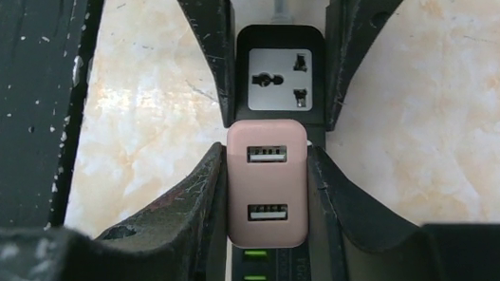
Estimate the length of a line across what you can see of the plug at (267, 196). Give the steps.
Real span ≈ 3.9 cm
Edge pixels: (266, 119), (268, 247)
Span in pixels = sqrt((268 - 266)^2 + (247 - 119)^2) = 128 px
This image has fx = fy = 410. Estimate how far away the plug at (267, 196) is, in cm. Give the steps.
Depth = focal length * real span / span in pixels = 410 * 3.9 / 128 = 12.5 cm
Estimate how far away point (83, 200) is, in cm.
23.9
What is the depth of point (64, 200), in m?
0.24
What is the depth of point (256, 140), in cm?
12.9
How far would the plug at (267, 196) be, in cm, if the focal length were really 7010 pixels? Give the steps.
Depth = focal length * real span / span in pixels = 7010 * 3.9 / 128 = 213.6 cm
